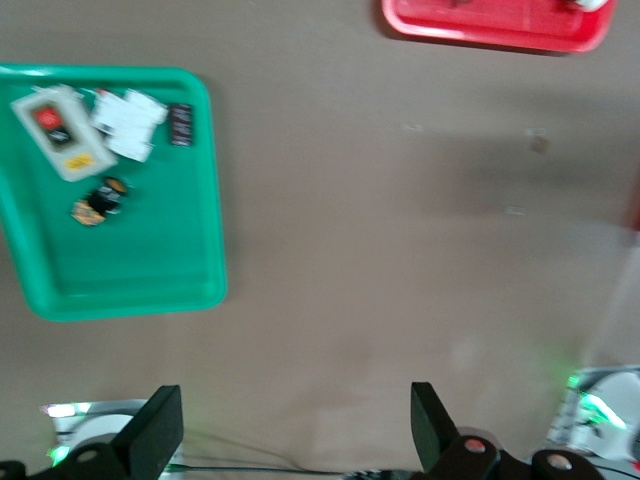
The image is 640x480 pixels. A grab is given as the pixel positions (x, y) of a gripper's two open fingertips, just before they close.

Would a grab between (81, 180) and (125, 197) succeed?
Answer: No

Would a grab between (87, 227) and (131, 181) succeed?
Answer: Yes

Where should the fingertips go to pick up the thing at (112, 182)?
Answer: [[81, 190], [125, 207]]

